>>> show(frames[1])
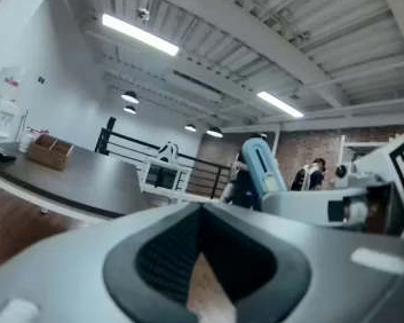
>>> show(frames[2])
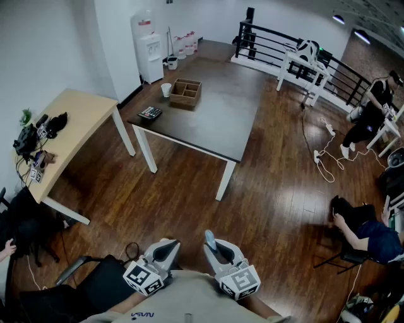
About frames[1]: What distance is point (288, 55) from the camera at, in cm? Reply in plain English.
Its depth is about 209 centimeters.
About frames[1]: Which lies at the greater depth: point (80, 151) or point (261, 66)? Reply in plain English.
Point (261, 66), by depth.
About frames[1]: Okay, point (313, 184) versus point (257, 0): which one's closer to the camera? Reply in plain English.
It's point (257, 0).
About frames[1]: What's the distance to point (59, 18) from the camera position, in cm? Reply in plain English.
It's roughly 162 centimeters from the lens.
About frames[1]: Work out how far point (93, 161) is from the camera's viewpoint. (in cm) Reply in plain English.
About 115 centimeters from the camera.
